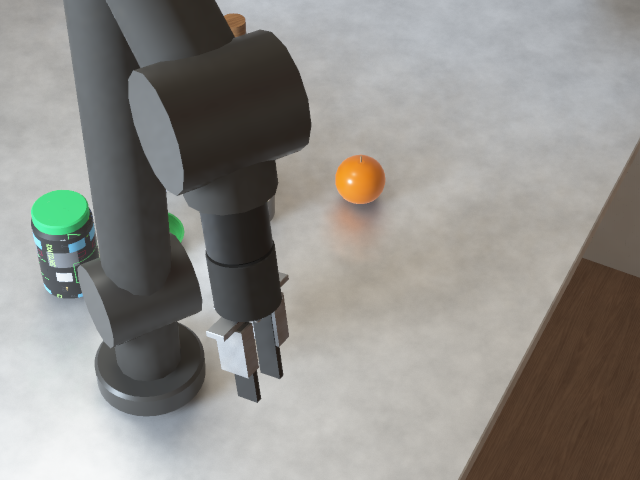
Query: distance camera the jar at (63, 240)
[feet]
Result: 5.0 feet.
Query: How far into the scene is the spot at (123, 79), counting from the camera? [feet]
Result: 3.7 feet.
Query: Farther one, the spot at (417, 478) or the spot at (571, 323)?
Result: The spot at (571, 323).
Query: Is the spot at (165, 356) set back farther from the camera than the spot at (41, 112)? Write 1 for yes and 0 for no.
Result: 0
